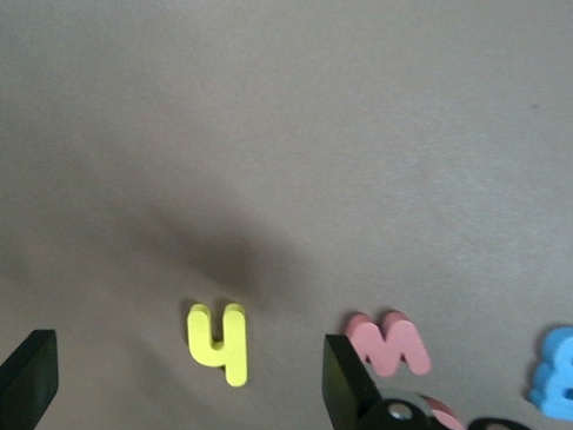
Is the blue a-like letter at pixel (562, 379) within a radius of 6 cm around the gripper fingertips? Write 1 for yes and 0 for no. 0
